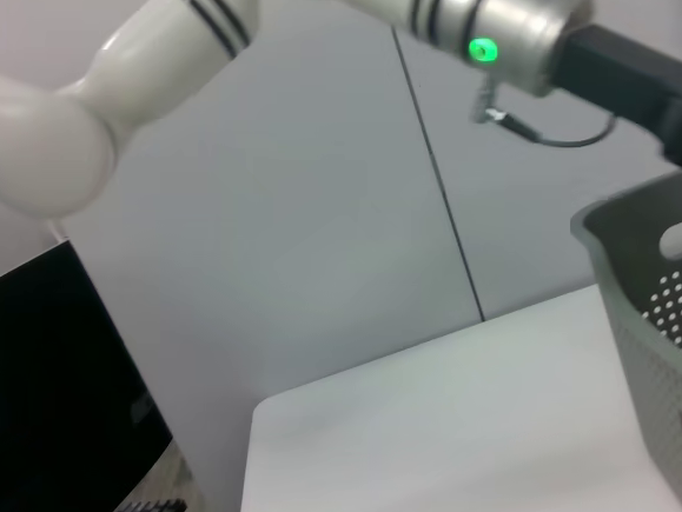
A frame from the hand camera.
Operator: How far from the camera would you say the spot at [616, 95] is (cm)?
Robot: Its depth is about 36.7cm.
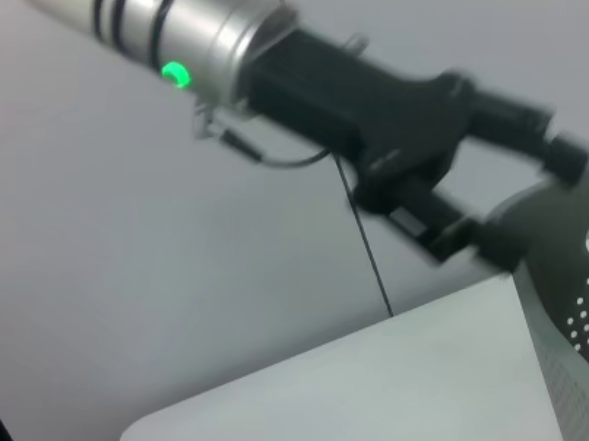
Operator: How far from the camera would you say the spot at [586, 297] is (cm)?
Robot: Its depth is about 57.2cm.
